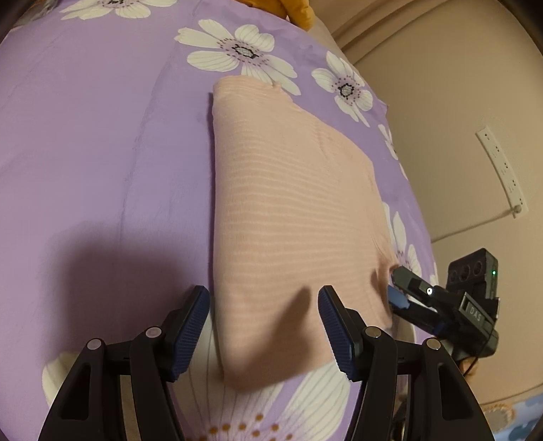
From the look of it, the point at (202,385) is 9.0 cm from the camera.
The estimated depth of the bed near (90,149) from the camera is 10.1 cm.
The distance between the lens and the point at (209,255) is 12.7 cm.
